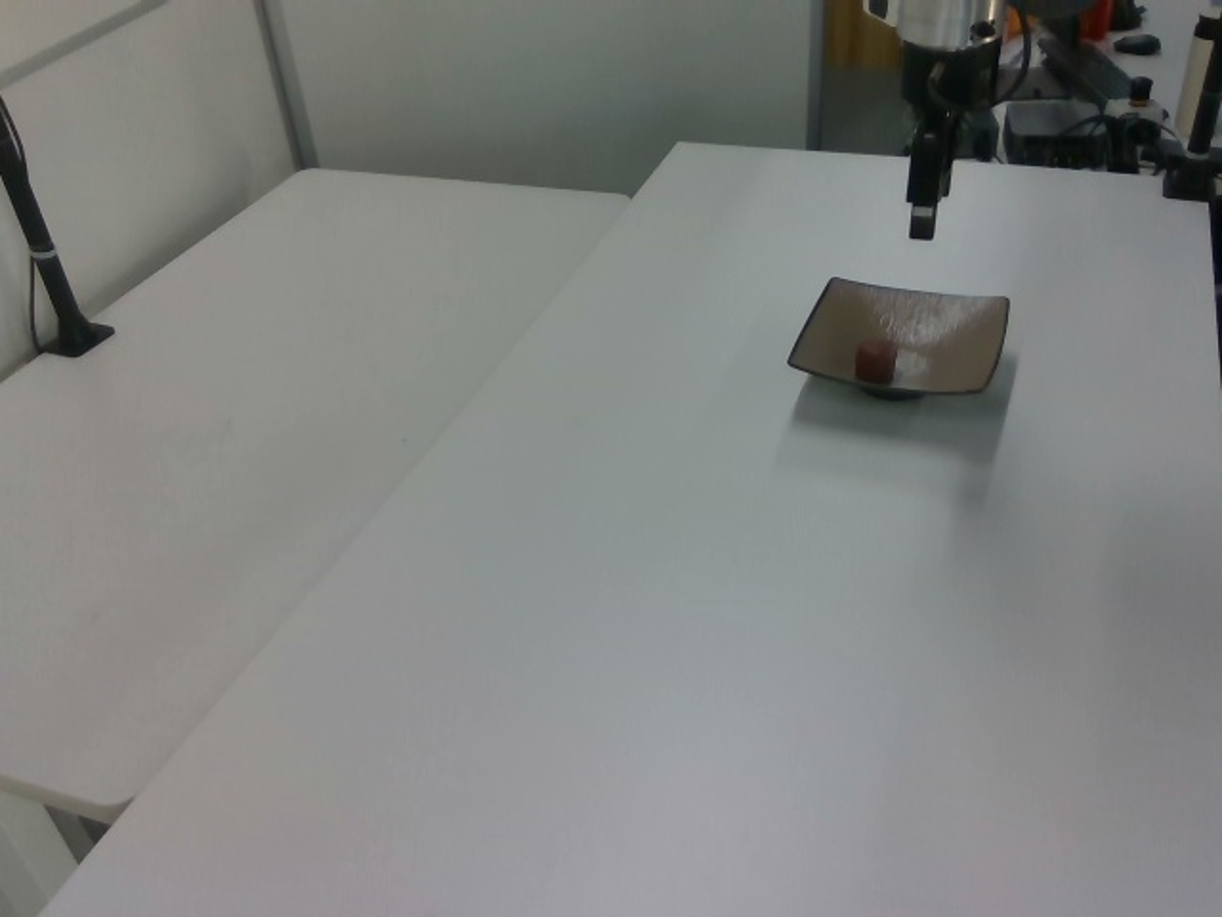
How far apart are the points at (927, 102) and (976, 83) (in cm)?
4.3
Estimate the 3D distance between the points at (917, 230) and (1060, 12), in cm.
24.3
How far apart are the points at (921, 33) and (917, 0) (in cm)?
2.6
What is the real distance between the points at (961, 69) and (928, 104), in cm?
3.8
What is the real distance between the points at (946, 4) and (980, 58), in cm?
6.2
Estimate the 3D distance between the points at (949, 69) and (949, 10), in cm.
5.2
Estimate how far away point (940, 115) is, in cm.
100.3
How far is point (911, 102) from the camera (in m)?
1.013
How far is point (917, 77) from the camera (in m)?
0.996
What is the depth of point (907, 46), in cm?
101.2
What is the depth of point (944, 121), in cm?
100.6
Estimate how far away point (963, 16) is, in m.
0.945
